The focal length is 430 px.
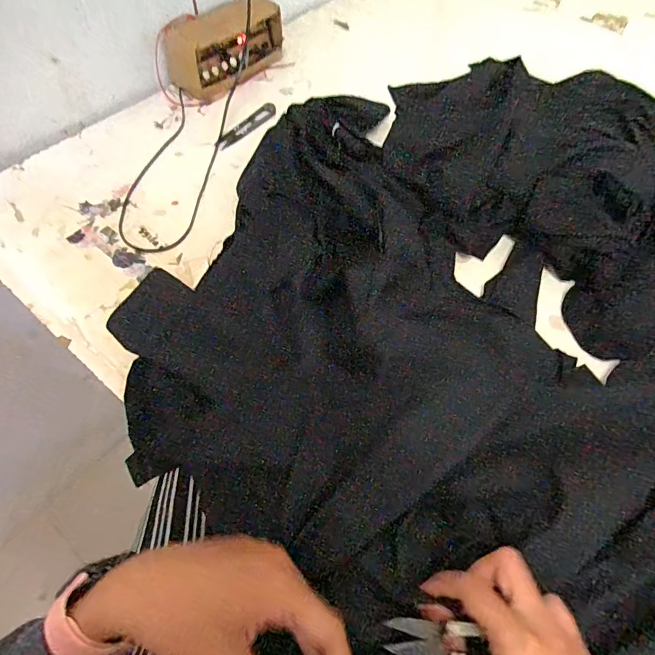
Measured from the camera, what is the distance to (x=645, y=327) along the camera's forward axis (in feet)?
1.420

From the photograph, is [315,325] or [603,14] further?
[603,14]

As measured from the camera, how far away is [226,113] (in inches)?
24.12

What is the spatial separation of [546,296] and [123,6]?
65.2 centimetres

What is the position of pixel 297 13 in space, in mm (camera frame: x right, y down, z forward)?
(-53, -555, 761)

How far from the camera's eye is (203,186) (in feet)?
1.842

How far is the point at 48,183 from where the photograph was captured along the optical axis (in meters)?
0.535

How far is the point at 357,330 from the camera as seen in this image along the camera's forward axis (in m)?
0.429

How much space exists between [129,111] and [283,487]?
57.9cm

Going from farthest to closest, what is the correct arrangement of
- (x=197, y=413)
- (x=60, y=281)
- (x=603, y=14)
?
(x=603, y=14), (x=60, y=281), (x=197, y=413)

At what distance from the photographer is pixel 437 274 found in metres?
0.476

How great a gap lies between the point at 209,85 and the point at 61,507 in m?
1.084

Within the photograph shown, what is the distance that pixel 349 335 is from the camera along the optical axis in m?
0.426

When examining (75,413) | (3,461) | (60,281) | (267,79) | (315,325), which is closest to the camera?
(315,325)

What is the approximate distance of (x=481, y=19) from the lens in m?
0.822

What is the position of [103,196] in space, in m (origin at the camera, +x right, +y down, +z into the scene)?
(-0.281, -0.164, 0.540)

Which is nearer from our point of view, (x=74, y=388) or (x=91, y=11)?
(x=91, y=11)

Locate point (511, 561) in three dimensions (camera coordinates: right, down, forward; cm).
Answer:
(11.8, 15.0, 27.6)

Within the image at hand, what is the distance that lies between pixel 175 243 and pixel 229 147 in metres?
0.181

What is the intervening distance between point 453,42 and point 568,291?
1.860 ft

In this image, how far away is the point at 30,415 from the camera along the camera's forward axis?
939mm

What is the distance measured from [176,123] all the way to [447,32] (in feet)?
1.782

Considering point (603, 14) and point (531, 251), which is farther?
point (603, 14)
